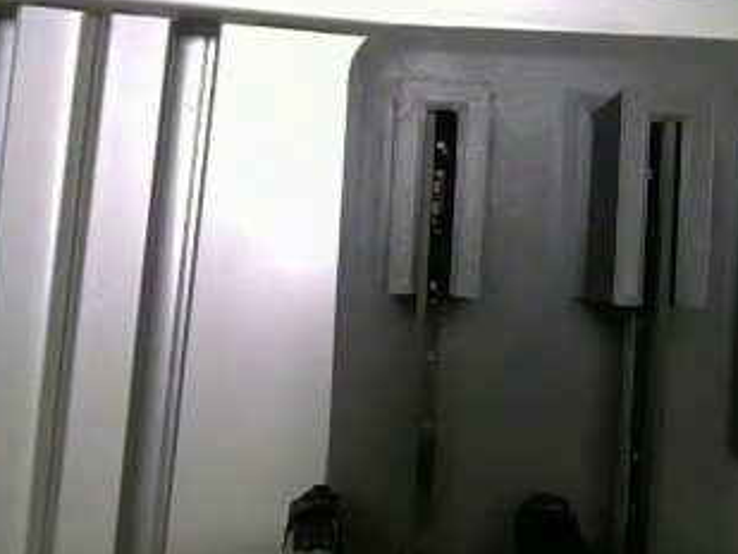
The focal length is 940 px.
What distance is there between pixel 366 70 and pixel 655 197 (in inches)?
2.31

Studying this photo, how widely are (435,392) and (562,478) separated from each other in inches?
1.10

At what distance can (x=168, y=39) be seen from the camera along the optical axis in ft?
0.60

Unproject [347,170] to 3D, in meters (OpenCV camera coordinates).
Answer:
(-0.004, -0.020, 0.179)

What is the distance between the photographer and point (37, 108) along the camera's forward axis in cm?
18.2

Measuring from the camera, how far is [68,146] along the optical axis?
182 millimetres

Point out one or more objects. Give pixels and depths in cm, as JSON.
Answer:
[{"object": "grey slotted holder", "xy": [543, 428], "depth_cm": 17.4}]

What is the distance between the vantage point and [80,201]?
18.3 cm

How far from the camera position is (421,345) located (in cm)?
16.9

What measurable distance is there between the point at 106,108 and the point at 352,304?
6.2 centimetres

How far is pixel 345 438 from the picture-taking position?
0.579ft

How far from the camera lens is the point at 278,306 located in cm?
18.0

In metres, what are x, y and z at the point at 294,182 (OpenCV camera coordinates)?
(-0.014, -0.018, 0.180)

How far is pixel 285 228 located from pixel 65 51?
56 mm

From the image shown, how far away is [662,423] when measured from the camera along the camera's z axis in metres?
0.17
